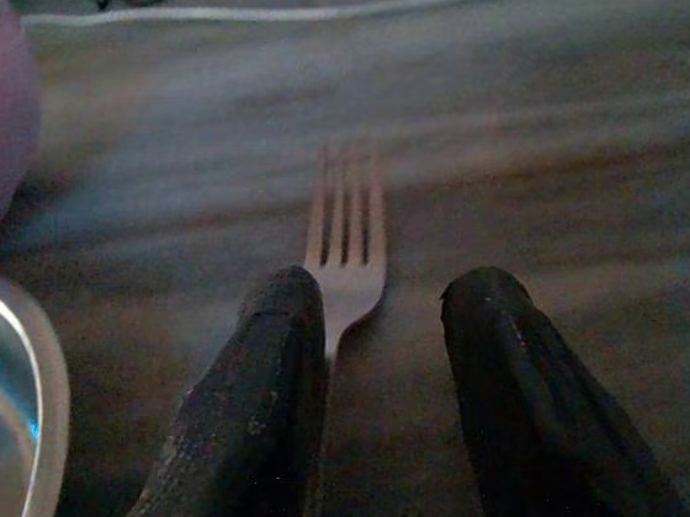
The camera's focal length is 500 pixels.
How far from the surface at (462, 435) is the metal fork at (346, 218)? [centimeters] Use a full sentence. The real-world distance between the metal fork at (346, 218) and the surface at (462, 435) is approximately 6.9cm.
How far apart, point to point, are the surface at (465, 270) and the surface at (474, 353)? [centimeters] Use a full sentence. The 3D distance between the surface at (465, 270) and the surface at (474, 353) comes to 3.4cm.
Find the depth of the surface at (302, 166). [centimeters] Use a full sentence. The camera's distance to the surface at (302, 166) comes out to 15.9cm.
For this image, determine the depth of the metal fork at (346, 218). [centimeters] Use a full sentence. The camera is separated from the metal fork at (346, 218) by 13.9cm.
Distance of the surface at (474, 353) from the lens? [centimeters] Use a full sentence. The distance between the lens and the surface at (474, 353) is 8.8cm.
How far apart, point to point, are the surface at (187, 149) and the surface at (302, 166)? [centimeters] Use a full sentence. Taking depth into account, the surface at (187, 149) and the surface at (302, 166) are 4.7cm apart.
So is the surface at (462, 435) further from the camera than 4cm, would you say? Reply YES or NO. YES
